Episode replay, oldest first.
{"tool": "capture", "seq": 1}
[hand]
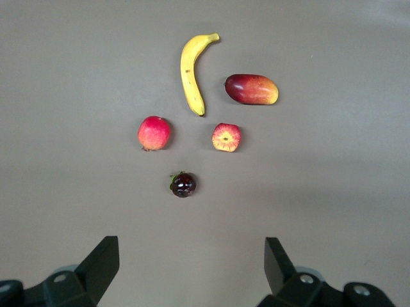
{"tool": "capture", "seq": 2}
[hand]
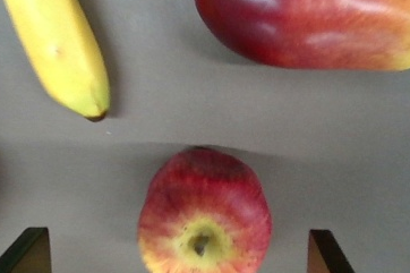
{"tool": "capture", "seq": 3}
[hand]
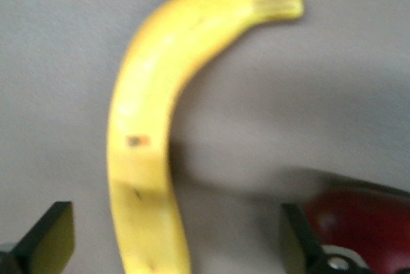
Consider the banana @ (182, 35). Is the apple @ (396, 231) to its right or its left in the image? right
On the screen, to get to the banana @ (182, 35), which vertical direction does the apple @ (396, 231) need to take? up
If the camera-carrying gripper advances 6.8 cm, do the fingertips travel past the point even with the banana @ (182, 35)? yes
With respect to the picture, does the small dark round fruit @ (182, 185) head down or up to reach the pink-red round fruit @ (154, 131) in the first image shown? up
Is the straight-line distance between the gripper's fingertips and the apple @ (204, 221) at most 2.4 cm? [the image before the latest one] no
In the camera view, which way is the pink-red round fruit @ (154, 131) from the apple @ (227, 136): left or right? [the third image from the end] left
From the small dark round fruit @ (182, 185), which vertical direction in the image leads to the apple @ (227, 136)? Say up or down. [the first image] up
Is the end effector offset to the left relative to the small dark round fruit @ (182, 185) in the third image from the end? no
